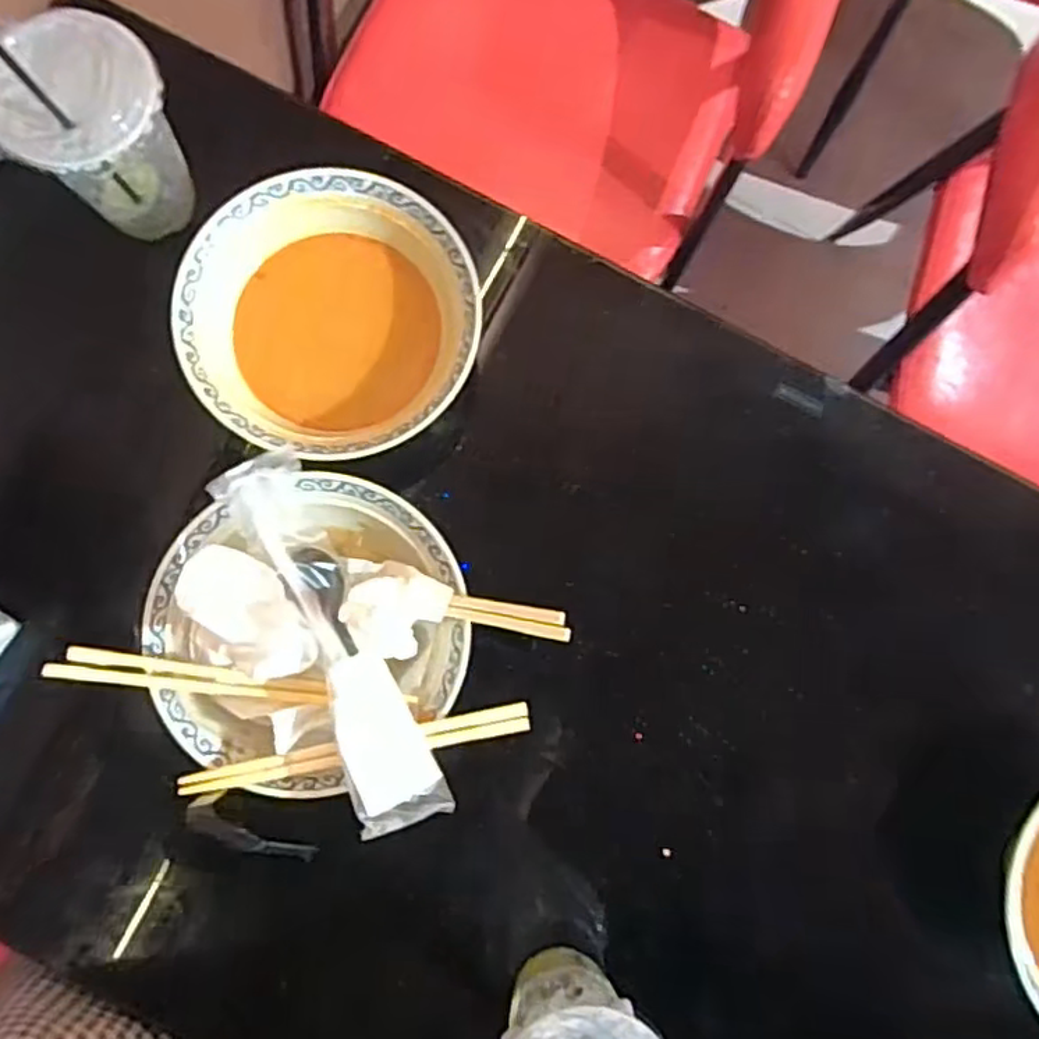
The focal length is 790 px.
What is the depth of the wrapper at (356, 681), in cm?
44.4
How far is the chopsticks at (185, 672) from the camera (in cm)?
45.7
